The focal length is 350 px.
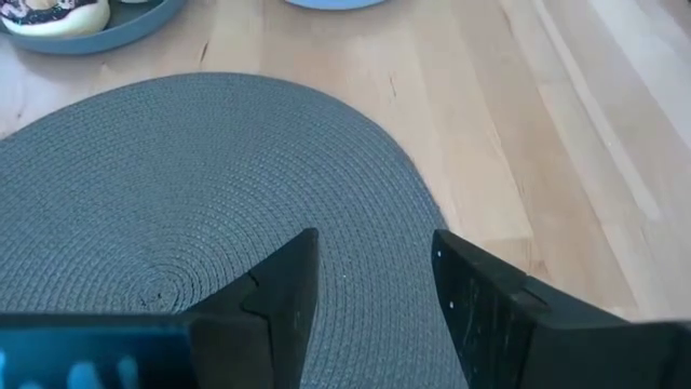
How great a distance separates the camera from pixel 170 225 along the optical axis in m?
0.228

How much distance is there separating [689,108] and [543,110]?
121 millimetres

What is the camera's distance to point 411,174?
249 mm

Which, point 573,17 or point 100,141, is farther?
point 573,17

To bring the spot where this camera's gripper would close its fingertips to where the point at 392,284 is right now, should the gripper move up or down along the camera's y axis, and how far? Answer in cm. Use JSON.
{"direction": "down", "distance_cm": 3.6}

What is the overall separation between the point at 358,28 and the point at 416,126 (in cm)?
12.4

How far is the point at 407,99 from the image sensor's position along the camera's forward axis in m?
0.284

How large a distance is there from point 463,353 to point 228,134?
0.757 ft

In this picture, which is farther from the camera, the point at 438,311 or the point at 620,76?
the point at 620,76

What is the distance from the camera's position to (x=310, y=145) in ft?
0.852

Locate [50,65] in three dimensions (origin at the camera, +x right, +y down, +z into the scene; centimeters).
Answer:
(-25.8, -11.3, 30.0)

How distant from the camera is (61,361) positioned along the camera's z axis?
3.5cm

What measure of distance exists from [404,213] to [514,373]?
0.171m

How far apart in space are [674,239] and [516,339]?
0.816ft

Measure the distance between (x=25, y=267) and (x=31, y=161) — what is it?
0.275 ft

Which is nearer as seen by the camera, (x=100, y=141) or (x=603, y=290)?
(x=603, y=290)

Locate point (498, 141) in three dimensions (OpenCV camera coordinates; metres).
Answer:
(0.116, -0.041, 0.265)

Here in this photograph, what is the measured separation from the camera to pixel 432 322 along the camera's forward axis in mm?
201

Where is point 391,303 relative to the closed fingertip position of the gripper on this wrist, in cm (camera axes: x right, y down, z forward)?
(1.6, 4.6, 9.7)

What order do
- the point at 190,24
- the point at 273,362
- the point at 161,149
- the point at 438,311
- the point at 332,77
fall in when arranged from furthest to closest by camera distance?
the point at 190,24 → the point at 332,77 → the point at 161,149 → the point at 438,311 → the point at 273,362

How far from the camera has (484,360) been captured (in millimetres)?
75

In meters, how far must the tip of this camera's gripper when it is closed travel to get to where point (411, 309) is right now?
0.111

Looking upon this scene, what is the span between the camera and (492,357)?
72 mm

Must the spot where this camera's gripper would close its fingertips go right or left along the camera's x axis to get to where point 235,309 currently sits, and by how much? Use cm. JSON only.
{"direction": "left", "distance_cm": 2.9}

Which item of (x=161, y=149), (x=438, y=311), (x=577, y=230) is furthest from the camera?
(x=161, y=149)

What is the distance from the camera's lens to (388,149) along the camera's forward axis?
0.849ft

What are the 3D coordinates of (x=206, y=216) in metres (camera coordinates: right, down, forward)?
(-0.093, 0.015, 0.231)
